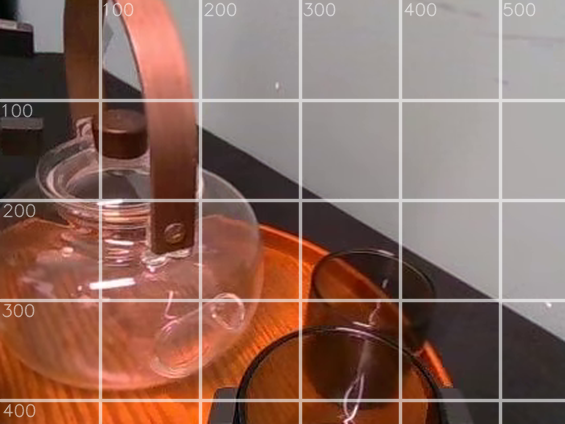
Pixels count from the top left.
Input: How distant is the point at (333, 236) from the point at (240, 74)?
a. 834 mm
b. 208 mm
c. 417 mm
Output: b
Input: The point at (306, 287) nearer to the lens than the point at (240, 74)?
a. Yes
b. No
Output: a
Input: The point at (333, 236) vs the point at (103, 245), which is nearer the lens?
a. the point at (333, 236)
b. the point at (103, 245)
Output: b
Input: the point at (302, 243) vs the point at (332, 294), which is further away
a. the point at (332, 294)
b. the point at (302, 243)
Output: b
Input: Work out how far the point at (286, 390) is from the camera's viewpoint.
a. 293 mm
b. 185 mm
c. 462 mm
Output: b
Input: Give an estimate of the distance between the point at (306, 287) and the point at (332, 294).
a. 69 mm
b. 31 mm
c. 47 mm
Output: a
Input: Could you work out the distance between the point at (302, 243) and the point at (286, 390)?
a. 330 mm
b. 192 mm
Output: b
